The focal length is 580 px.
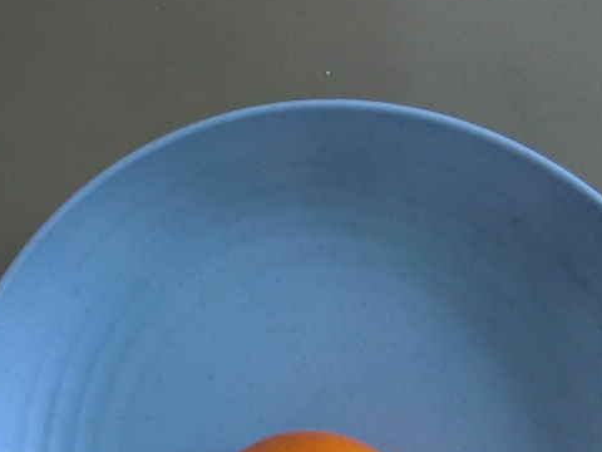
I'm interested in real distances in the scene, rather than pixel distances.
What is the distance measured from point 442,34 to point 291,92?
0.176 ft

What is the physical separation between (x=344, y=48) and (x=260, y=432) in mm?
131

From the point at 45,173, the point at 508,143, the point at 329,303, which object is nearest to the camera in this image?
the point at 508,143

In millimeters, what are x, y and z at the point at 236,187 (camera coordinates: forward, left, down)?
(178, 20, -12)

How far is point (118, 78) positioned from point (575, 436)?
0.190m

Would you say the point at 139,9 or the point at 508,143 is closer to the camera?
the point at 508,143

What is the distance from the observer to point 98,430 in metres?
0.182

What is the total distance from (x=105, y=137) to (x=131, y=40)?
0.121 feet

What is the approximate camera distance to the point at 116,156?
207 mm

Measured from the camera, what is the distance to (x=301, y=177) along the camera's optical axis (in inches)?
7.00

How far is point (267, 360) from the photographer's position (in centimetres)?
18.4

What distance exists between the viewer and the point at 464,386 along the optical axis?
0.585 ft

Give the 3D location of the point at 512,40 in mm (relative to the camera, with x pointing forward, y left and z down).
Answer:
(197, -69, -61)

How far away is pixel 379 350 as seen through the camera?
181 millimetres

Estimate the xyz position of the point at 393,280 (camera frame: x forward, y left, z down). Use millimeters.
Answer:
(184, -29, 17)

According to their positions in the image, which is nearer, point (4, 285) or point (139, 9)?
point (4, 285)

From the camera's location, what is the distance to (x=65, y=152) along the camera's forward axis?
8.22 inches

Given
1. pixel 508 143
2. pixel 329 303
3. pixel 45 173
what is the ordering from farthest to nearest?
pixel 45 173
pixel 329 303
pixel 508 143

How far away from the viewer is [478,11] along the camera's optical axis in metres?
0.200

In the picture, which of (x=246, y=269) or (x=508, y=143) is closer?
(x=508, y=143)

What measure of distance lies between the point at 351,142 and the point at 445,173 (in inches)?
1.13

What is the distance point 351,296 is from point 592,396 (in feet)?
0.242

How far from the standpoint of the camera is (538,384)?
0.175 metres
